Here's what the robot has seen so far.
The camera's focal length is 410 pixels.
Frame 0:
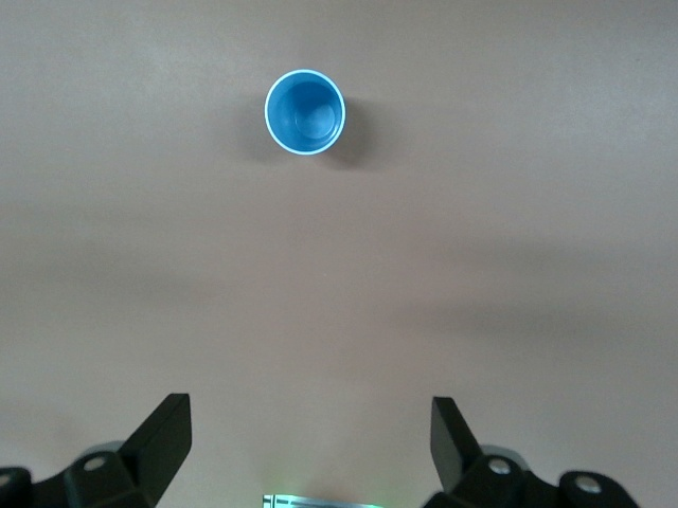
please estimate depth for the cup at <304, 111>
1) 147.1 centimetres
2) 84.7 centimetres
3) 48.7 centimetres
3
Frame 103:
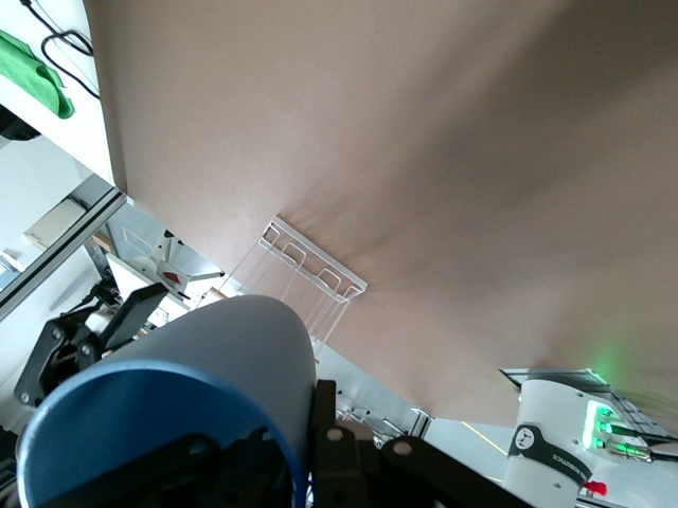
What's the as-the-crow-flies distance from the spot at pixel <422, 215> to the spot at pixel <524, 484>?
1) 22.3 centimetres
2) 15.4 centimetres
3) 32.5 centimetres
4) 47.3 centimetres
4
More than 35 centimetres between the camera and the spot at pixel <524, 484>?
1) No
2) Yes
2
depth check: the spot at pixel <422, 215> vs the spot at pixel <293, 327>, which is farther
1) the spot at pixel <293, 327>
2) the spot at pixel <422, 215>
2
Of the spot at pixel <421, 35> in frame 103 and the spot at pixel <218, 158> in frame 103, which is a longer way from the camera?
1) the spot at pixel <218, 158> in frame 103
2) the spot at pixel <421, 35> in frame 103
1
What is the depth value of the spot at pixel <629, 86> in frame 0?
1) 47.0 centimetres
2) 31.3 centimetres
1
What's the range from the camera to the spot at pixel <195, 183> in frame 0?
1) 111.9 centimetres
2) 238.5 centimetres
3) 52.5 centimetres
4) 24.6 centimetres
3
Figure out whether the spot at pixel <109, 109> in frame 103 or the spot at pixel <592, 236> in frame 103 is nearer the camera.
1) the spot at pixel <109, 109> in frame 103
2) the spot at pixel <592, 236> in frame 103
2
